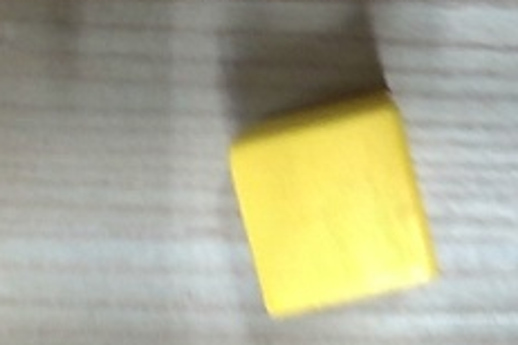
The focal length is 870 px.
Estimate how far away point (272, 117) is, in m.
0.285
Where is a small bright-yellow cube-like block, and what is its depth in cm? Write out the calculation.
Position in the image: (326, 184)
Edges: (307, 111), (354, 298)
Size in pixels = √((354 − 307)² + (298 − 111)²) = 193 px
Actual size ≈ 5.3 cm
Depth = focal length × actual size ÷ size in pixels = 870 × 5.3 ÷ 193 = 23.9 cm
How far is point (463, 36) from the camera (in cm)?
28.4
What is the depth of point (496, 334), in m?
0.289
